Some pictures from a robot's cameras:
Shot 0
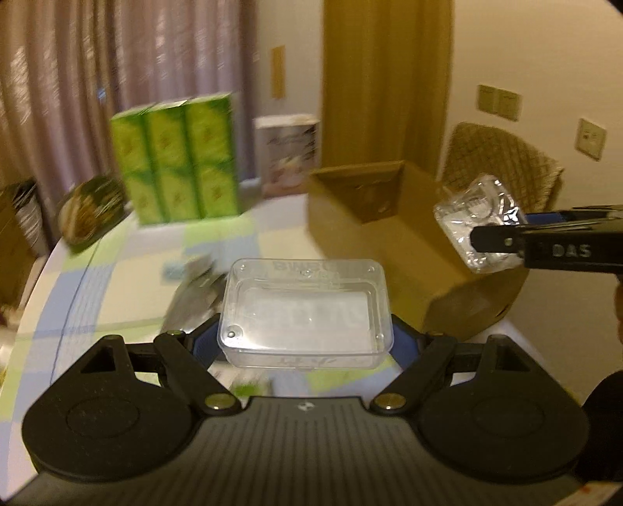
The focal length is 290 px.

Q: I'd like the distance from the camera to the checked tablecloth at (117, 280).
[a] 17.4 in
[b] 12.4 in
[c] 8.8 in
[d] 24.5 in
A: a
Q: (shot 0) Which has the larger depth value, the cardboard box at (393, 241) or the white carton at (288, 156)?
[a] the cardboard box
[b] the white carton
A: b
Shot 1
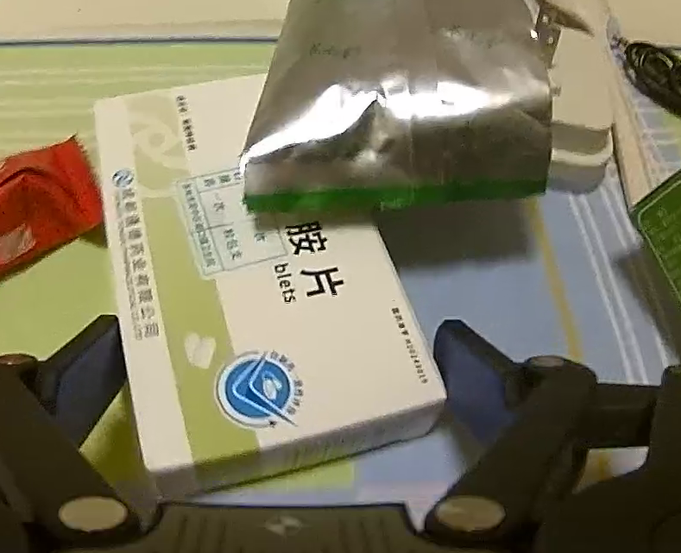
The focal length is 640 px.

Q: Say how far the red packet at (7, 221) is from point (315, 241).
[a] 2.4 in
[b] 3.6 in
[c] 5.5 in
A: b
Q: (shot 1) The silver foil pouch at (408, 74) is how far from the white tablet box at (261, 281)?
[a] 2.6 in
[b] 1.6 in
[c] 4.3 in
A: a
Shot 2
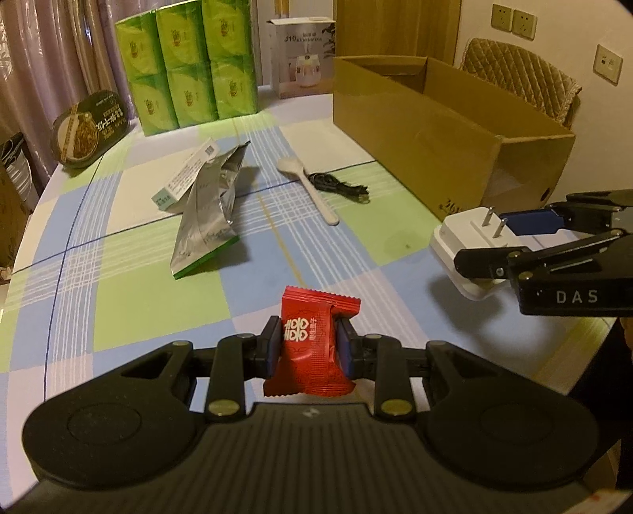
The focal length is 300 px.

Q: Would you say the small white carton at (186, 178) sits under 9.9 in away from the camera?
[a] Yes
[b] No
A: b
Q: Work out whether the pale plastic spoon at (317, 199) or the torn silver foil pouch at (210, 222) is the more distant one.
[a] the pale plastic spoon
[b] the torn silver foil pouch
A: a
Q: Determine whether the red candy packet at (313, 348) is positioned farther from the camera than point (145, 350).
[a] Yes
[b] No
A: b
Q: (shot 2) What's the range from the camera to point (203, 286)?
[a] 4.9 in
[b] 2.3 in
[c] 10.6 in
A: c
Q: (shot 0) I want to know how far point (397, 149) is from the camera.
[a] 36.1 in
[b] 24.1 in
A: a
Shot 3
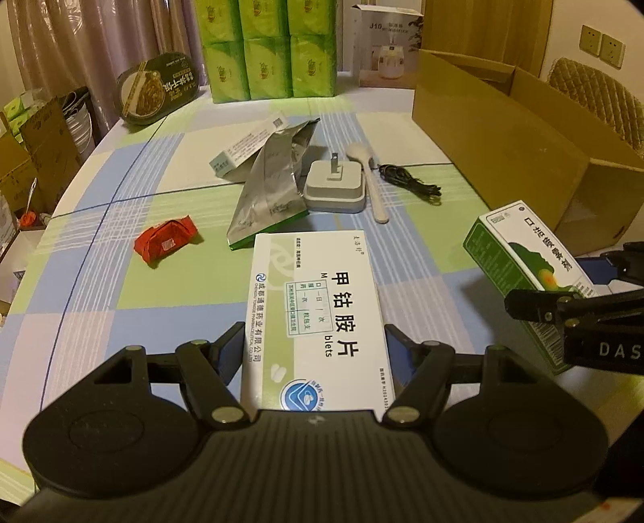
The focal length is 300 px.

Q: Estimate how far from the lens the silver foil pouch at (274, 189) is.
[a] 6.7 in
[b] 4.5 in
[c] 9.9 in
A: c
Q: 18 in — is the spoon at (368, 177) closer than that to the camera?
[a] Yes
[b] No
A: a
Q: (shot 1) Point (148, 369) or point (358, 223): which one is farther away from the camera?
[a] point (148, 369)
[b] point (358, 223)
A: b
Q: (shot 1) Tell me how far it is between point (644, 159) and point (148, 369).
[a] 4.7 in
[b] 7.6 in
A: b
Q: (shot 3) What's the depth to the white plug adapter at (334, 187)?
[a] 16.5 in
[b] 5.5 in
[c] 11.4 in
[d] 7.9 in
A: c
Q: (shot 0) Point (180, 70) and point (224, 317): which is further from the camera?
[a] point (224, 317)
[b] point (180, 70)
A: b
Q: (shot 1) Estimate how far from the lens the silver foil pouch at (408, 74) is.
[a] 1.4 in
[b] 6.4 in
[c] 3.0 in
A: b
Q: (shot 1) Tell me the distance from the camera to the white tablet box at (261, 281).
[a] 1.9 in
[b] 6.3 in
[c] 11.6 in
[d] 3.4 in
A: b
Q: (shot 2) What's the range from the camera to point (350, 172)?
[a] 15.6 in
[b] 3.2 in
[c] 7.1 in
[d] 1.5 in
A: a
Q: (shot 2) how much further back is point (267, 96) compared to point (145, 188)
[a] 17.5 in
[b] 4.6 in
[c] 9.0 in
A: c
